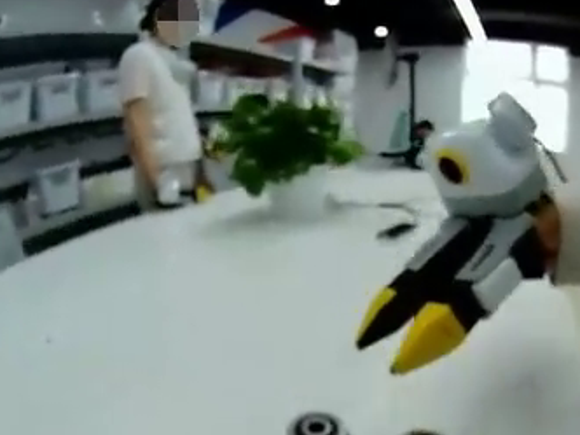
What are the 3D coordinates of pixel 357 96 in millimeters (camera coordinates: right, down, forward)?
(863, -1711, 4959)

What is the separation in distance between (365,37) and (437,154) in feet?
17.549

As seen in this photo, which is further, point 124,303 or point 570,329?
point 124,303

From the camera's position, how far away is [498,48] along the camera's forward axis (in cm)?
406.1

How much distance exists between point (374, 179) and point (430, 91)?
3.770 m

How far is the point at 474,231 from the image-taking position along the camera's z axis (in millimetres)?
249

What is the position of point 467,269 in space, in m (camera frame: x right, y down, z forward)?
(0.110, 0.030, 0.210)

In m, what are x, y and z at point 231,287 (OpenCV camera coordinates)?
(-0.085, 0.097, 0.522)

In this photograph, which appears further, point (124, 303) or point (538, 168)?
point (124, 303)

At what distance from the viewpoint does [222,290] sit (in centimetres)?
51.4

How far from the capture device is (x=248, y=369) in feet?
1.060

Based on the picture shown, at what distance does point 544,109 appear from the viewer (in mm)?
3817

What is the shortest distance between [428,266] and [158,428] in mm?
249

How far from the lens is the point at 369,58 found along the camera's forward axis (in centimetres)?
480.4

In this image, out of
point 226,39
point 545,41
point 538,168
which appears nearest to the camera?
point 538,168

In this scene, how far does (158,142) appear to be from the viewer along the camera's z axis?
132.0 centimetres

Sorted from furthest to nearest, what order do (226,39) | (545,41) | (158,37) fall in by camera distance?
(545,41) > (226,39) > (158,37)

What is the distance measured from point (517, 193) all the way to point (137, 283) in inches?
21.89

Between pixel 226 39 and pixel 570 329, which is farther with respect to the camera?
pixel 226 39

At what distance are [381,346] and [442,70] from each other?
16.706 ft

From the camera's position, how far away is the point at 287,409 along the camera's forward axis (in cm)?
26.5

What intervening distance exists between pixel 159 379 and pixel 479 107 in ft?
16.341

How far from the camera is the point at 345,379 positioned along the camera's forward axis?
0.966 feet
